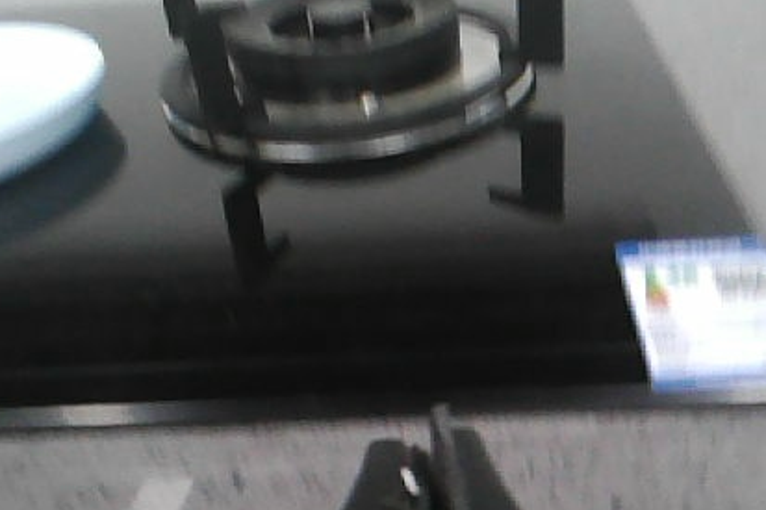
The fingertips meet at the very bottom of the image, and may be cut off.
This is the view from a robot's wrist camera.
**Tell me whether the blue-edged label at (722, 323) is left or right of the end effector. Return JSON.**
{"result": "right"}

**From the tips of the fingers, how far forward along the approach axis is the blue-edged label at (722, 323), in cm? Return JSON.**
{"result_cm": 13.5}

